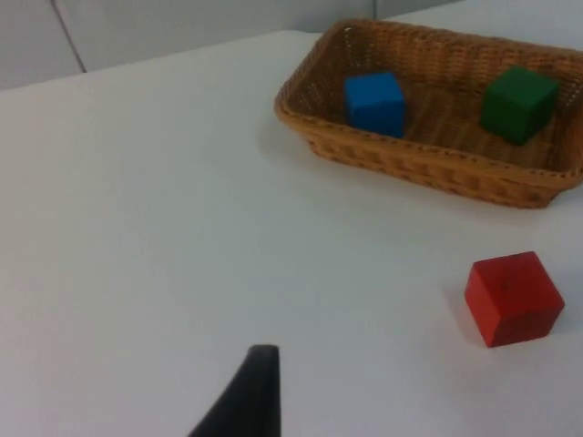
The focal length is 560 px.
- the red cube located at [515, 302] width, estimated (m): 0.07
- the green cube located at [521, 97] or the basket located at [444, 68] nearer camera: green cube
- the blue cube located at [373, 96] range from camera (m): 0.55
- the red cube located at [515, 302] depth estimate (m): 0.40
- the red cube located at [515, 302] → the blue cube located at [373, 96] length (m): 0.25
